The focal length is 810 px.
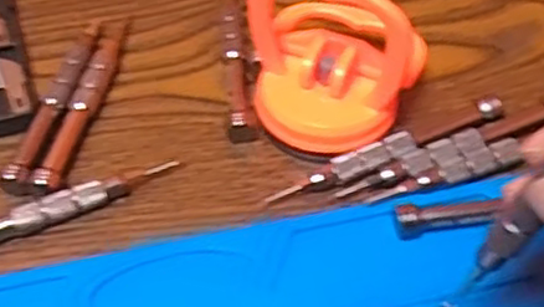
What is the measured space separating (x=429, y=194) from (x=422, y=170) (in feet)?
0.038

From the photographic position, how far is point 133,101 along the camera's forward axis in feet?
1.088

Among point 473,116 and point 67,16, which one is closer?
point 473,116

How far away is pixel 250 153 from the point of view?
312 millimetres

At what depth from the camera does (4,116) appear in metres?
0.315

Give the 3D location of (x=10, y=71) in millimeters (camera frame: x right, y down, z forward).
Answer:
(-108, -34, 330)

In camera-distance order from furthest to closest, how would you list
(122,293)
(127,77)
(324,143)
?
(127,77) → (324,143) → (122,293)

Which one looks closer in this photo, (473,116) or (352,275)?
(352,275)

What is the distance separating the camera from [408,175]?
0.297m

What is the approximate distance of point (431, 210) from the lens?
0.284m

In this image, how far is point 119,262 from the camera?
0.277 meters

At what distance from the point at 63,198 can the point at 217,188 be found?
0.185ft

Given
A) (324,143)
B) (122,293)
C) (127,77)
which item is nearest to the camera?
(122,293)

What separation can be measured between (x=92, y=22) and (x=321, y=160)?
12.6cm

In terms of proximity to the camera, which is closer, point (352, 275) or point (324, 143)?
point (352, 275)

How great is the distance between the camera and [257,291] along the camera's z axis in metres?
0.269

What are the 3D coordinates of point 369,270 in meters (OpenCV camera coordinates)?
(0.033, 0.040, 0.275)

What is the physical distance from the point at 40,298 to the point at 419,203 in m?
0.135

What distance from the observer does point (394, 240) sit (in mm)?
282

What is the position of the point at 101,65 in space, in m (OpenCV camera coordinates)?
(-0.071, -0.037, 0.333)

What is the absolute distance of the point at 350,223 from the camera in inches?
11.25

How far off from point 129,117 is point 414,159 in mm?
115

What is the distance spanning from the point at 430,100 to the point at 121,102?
0.419 feet
